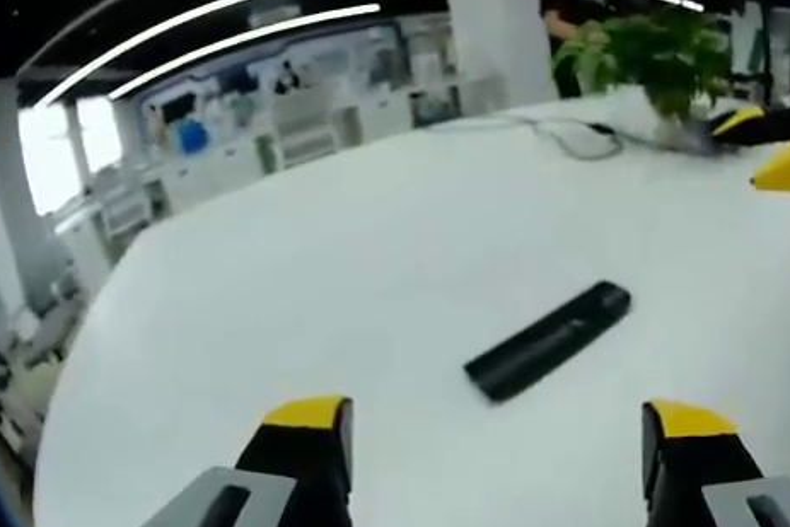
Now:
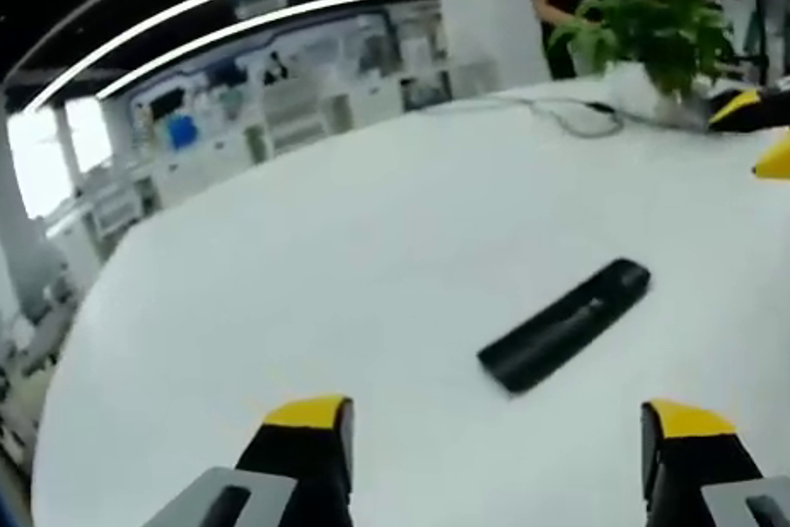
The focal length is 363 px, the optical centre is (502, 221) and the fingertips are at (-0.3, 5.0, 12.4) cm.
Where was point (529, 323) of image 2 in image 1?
[514, 339]
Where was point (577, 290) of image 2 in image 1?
[560, 310]
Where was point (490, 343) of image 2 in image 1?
[476, 356]
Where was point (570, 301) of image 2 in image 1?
[553, 319]
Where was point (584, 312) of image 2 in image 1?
[565, 331]
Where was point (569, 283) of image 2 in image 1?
[553, 304]
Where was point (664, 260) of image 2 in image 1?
[651, 283]
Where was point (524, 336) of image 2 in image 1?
[509, 351]
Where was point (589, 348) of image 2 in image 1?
[570, 364]
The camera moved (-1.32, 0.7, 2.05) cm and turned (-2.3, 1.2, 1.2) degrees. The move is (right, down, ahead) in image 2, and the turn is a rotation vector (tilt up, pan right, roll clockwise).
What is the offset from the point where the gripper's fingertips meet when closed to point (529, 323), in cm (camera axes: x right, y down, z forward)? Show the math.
Match in image 1: (514, 339)
Lens distortion: small
With the camera's turn undone = (514, 339) rotated by (2.3, -1.2, -1.2) degrees = (509, 323)
Disparity in x = 509 - 529 = -20 px
Pixels from centre = 509 - 502 = 7 px
Depth = (focal length * move right - pixels from centre * move ahead) / disparity = (363 * (-1.32) - 7 * 2.05) / (-20) = (-479.16 - 14.35) / (-20) = -493.51 / (-20) = 24.7 cm
Right of the camera ≈ 1.9 cm
Down from the camera ≈ 7.1 cm
From the fingertips = (right, down, depth) - fingertips = (1.9, 7.1, 24.7) - (-0.3, 5.0, 12.4) = (2.2, 2.1, 12.3) cm
Between the fingers? no
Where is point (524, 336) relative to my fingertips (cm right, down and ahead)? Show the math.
Match in image 1: (509, 351)
Lens distortion: small
With the camera's turn undone = (509, 351) rotated by (2.3, -1.2, -1.2) degrees = (504, 335)
Disparity in x = 504 - 524 = -20 px
Pixels from centre = 504 - 502 = 2 px
Depth = (focal length * move right - pixels from centre * move ahead) / disparity = (363 * (-1.32) - 2 * 2.05) / (-20) = (-479.16 - 4.1) / (-20) = -483.26 / (-20) = 24.2 cm
Right of the camera ≈ 1.6 cm
Down from the camera ≈ 7.9 cm
From the fingertips = (right, down, depth) - fingertips = (1.6, 7.9, 24.2) - (-0.3, 5.0, 12.4) = (1.9, 2.9, 11.8) cm
Between the fingers? no
